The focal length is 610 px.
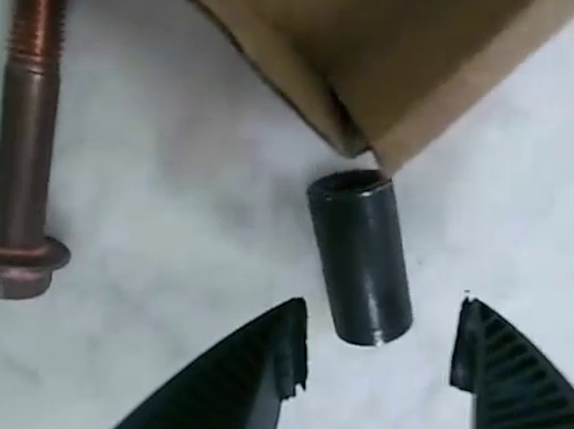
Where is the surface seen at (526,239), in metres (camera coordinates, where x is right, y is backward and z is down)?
(0.057, -0.141, 0.006)

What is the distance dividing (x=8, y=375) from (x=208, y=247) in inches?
2.40

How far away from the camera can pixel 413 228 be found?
141mm

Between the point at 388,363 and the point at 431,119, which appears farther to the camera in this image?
the point at 388,363

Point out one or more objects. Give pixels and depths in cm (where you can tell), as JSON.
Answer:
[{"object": "sleeve", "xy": [361, 254], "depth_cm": 13.1}, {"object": "cardboard box", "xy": [446, 45]}, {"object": "bolt", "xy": [24, 100], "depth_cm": 13.2}]

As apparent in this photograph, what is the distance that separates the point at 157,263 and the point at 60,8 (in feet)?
0.19

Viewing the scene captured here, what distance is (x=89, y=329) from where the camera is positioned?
152mm

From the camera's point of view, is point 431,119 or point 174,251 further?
point 174,251

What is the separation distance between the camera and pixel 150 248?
0.477 ft

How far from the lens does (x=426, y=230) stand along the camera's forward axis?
5.56 inches

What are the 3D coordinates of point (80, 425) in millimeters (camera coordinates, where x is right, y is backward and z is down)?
(-53, -160, 54)

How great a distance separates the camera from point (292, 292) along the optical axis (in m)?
0.15

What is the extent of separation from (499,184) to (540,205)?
0.039 feet

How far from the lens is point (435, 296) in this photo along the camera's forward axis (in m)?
0.15

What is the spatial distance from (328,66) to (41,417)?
0.371ft

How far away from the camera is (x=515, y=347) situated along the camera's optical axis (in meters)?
0.11

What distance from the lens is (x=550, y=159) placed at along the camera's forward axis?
13.6cm
